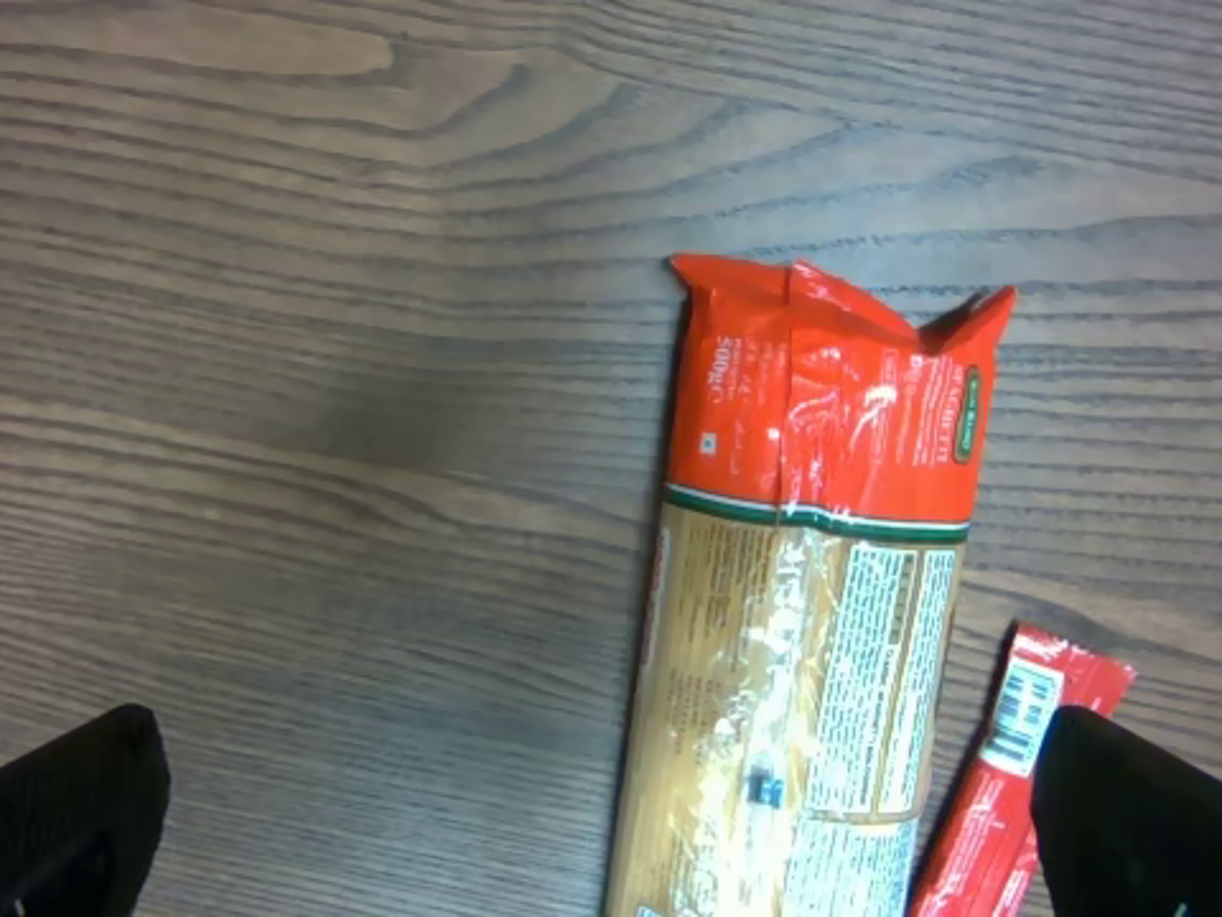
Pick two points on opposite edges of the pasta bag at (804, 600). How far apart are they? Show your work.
Real size ≈ 8.2 cm
Edge pixels: (649, 584), (953, 616)
Apparent size = √((953 - 649)² + (616 - 584)²) = 306 px
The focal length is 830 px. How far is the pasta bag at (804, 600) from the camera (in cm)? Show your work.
Depth = focal length · real size / apparent size = 830 · 8.2 / 306 = 22.2 cm
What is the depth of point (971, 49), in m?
0.230
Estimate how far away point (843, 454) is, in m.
0.207
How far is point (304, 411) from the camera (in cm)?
24.8
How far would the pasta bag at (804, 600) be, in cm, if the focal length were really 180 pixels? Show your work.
Depth = focal length · real size / apparent size = 180 · 8.2 / 306 = 4.8 cm
